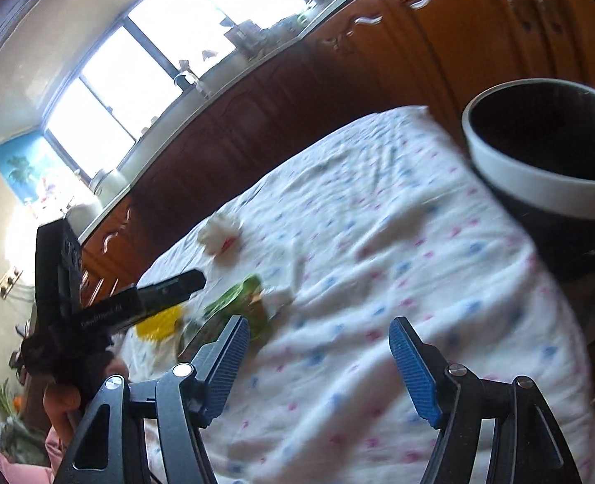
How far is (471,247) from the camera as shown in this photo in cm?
13.2

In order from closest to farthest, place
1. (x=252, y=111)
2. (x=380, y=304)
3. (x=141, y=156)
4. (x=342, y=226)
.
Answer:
1. (x=380, y=304)
2. (x=342, y=226)
3. (x=252, y=111)
4. (x=141, y=156)

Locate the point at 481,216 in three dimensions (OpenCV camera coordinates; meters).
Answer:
(0.124, -0.019, 0.140)

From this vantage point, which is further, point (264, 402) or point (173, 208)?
point (173, 208)

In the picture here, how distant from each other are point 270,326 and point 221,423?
0.10 meters

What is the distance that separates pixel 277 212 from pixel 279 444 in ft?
0.90

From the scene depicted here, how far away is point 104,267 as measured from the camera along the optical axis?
34.76 inches

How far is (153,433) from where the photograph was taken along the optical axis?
0.652 feet

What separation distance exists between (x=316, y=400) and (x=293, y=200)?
24.9 cm

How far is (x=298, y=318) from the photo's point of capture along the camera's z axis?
0.19 meters

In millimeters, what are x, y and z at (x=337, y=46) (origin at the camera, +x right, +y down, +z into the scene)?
(162, -894, 904)

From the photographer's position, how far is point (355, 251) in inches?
7.81

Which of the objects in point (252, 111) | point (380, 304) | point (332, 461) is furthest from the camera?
point (252, 111)

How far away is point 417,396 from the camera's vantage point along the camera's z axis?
0.07 meters

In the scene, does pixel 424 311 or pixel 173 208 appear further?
pixel 173 208

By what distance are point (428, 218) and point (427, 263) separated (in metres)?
0.04

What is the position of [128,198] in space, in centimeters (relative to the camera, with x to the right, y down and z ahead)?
(-104.4, -27.7, 131.0)

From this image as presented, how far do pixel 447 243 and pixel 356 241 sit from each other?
7.7cm

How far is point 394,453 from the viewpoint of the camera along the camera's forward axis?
8.7cm

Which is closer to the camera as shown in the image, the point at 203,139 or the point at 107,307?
the point at 107,307

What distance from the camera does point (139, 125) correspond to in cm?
174.1

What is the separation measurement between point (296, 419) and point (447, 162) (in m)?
0.23

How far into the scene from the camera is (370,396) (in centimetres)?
11.4
